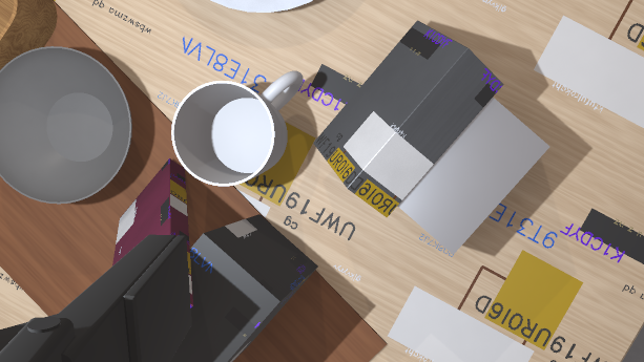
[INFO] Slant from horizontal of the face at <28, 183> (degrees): 56
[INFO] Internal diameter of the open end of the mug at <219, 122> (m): 0.076
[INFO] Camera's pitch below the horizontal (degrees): 80
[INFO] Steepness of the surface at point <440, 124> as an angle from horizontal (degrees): 34
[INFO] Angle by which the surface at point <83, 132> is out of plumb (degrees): 90
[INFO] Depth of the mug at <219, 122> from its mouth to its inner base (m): 0.068
